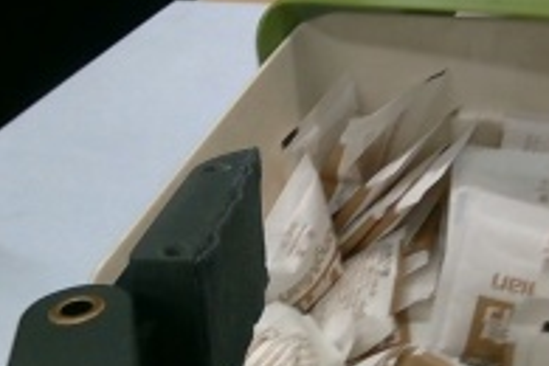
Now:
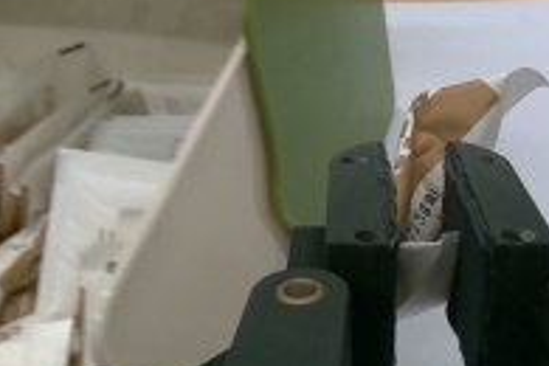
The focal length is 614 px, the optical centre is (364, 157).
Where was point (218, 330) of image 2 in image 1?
out of view
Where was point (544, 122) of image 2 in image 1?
out of view
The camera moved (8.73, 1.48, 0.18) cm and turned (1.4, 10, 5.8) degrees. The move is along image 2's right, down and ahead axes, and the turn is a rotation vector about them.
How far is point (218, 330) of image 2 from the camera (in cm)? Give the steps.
In image 1: out of view, so can't triangulate
Depth by eye ≈ 14.9 cm
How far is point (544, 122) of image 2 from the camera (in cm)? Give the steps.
In image 1: out of view, so can't triangulate
Depth by eye ≈ 30.3 cm
